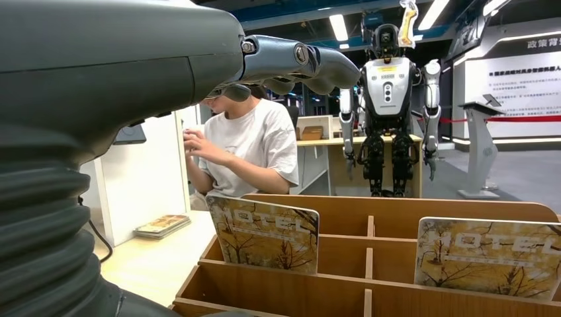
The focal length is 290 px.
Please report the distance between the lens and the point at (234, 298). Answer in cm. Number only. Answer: 15.2
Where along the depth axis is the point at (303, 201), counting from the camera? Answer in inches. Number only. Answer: 7.2
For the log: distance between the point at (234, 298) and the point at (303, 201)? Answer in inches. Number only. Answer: 2.7
